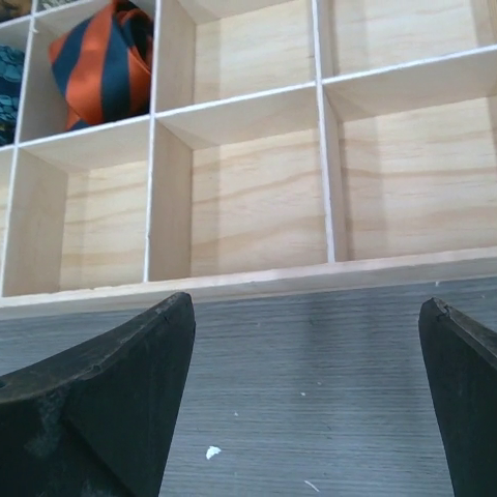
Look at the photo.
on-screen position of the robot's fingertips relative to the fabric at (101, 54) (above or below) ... below
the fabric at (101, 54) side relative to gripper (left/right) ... left
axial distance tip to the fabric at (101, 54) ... 20.5 centimeters
